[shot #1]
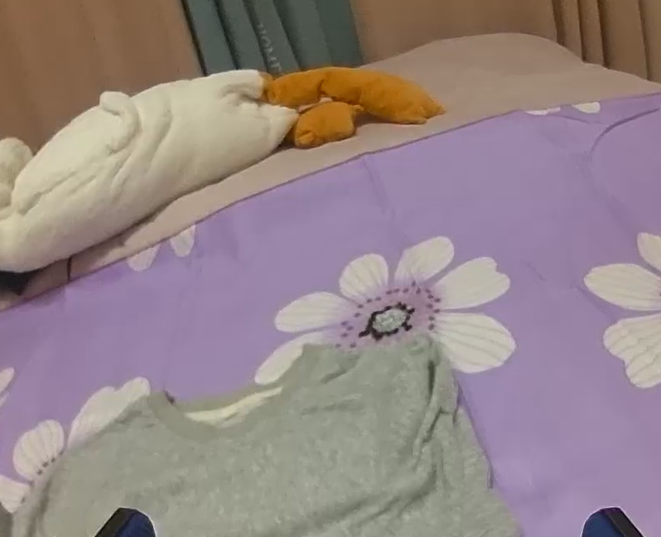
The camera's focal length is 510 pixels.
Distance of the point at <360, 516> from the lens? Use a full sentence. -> In this image, the depth of the point at <360, 516> is roughly 25.7 cm.
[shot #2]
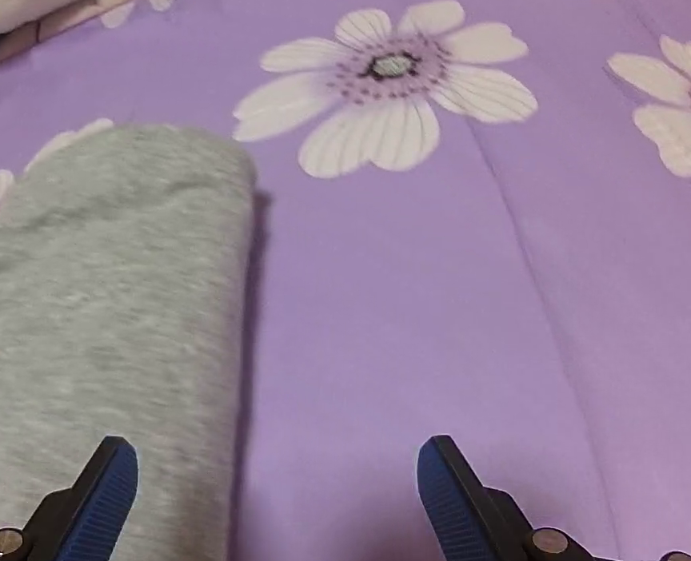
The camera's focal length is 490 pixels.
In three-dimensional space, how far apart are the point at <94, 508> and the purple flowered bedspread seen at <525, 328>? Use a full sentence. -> The 3D distance between the point at <94, 508> and the purple flowered bedspread seen at <525, 328> comes to 18.1 cm.
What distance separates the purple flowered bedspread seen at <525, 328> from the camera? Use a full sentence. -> By my estimate, the purple flowered bedspread seen at <525, 328> is 20.6 cm from the camera.
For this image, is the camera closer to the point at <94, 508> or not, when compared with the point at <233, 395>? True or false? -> True.
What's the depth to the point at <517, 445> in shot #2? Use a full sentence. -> The distance from the camera to the point at <517, 445> in shot #2 is 17.3 cm.
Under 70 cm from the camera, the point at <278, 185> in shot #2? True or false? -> True.
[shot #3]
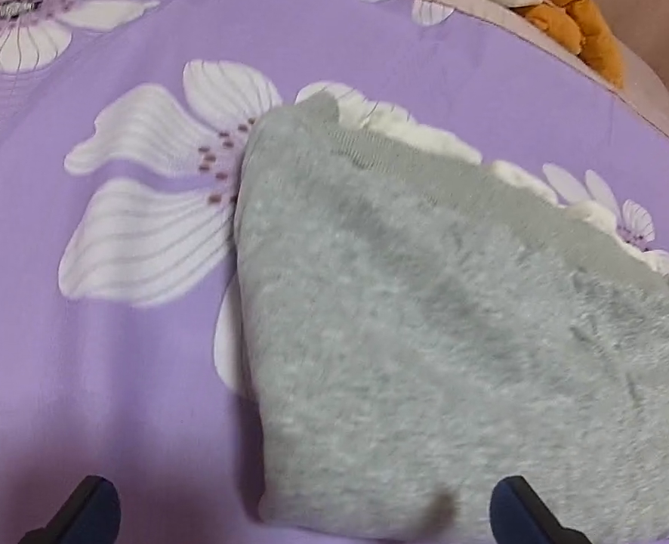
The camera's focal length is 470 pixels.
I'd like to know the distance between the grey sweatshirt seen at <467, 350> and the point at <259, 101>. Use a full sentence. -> The Euclidean distance from the grey sweatshirt seen at <467, 350> to the point at <259, 101> measures 19.5 cm.
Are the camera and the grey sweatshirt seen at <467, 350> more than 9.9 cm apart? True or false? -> True.
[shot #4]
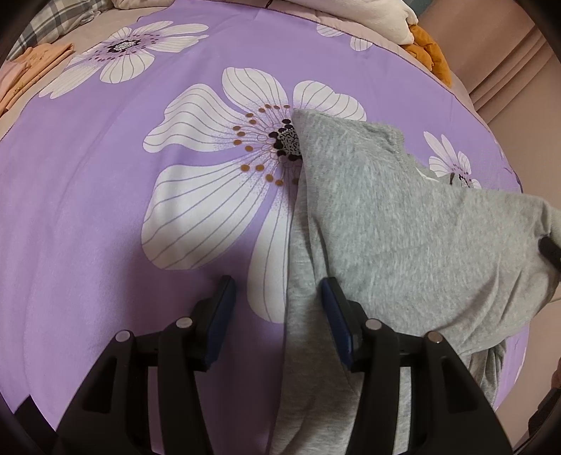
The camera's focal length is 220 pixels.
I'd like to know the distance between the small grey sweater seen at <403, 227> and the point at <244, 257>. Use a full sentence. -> Taking depth into account, the small grey sweater seen at <403, 227> and the point at <244, 257> are 11.3 cm apart.
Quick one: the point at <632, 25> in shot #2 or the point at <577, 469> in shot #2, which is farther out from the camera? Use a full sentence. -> Checking the point at <577, 469> in shot #2 against the point at <632, 25> in shot #2, the farther from the camera turns out to be the point at <632, 25> in shot #2.
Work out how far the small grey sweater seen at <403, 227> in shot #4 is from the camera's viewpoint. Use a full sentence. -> The distance from the camera to the small grey sweater seen at <403, 227> in shot #4 is 14.1 cm.
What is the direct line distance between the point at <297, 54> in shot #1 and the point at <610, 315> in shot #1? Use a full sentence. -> The actual distance between the point at <297, 54> in shot #1 and the point at <610, 315> in shot #1 is close to 114.9 cm.
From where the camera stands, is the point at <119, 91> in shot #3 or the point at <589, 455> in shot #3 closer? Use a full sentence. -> Weighing the point at <119, 91> in shot #3 against the point at <589, 455> in shot #3 for camera distance, the nearer is the point at <589, 455> in shot #3.
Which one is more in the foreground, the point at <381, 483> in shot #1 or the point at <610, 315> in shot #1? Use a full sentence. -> Between the point at <381, 483> in shot #1 and the point at <610, 315> in shot #1, the one more in the foreground is the point at <381, 483> in shot #1.
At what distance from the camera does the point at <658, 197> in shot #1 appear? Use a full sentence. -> In camera coordinates, the point at <658, 197> in shot #1 has a depth of 50.0 cm.
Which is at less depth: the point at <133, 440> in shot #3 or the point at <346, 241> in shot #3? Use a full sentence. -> In the depth comparison of the point at <133, 440> in shot #3 and the point at <346, 241> in shot #3, the closer one is the point at <133, 440> in shot #3.
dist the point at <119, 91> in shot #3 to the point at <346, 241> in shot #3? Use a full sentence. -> The Euclidean distance from the point at <119, 91> in shot #3 to the point at <346, 241> in shot #3 measures 16.2 cm.
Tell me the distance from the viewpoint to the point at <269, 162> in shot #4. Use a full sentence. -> Along the camera's viewing axis, the point at <269, 162> in shot #4 is 14.5 cm out.
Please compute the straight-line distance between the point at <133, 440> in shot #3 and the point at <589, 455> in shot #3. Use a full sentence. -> Between the point at <133, 440> in shot #3 and the point at <589, 455> in shot #3, the distance is 18.0 cm.
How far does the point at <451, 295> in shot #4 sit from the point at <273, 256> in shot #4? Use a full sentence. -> The distance separating the point at <273, 256> in shot #4 and the point at <451, 295> in shot #4 is roughly 15.5 cm.
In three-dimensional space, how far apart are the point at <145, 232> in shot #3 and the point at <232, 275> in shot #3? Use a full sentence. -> In the real scene, the point at <145, 232> in shot #3 and the point at <232, 275> in shot #3 are separated by 4.0 cm, point to point.
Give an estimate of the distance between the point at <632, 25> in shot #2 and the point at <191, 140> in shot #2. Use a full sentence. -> Going straight from the point at <632, 25> in shot #2 to the point at <191, 140> in shot #2 covers 42.3 cm.
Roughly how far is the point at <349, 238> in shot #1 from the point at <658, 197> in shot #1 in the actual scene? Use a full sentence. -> The actual distance between the point at <349, 238> in shot #1 and the point at <658, 197> in shot #1 is close to 36.5 cm.
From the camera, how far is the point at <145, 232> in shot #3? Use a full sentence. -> From the lens, the point at <145, 232> in shot #3 is about 17.6 cm away.
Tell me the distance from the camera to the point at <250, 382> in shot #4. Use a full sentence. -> The point at <250, 382> in shot #4 appears at a camera distance of 9.0 cm.
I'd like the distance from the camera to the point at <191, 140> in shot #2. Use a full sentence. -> Looking through the camera, the point at <191, 140> in shot #2 is about 23.6 cm away.
